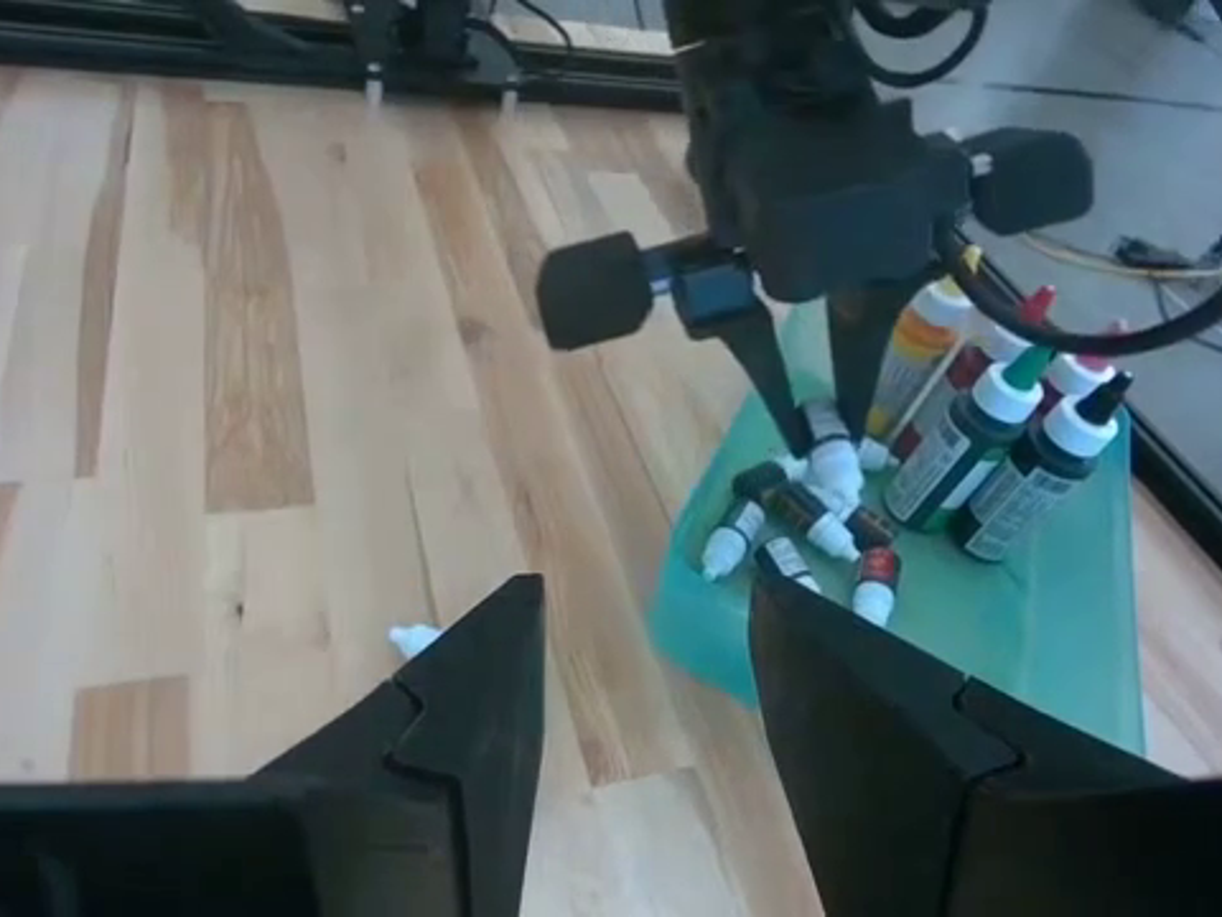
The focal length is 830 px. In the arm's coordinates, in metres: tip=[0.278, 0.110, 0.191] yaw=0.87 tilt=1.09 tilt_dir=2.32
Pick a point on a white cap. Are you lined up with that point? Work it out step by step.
White cap: at (1073, 434)
Where the gripper would land if lowered straight down: below the image
Gap right in the image ≈ 0.252 m
Gap up in the image ≈ 0.198 m
Image right, in the arm's axes = (cos(yaw), sin(yaw)) = (cos(0.87), sin(0.87)) = (0.645, 0.764)
Image up, in the arm's axes = (-sin(yaw), cos(yaw)) = (-0.764, 0.645)
Move = gap right · image right + gap up · image up = 0.252 · (0.645, 0.764) + 0.198 · (-0.764, 0.645) = (0.011, 0.320) m
Target = tip + move = (0.278, 0.110) + (0.011, 0.320) = (0.289, 0.430) m
Distance to move = √(0.011² + 0.320²) = 0.320 m
Lined up (within 0.02 m)? 0.320 ≥ 0.02, so no
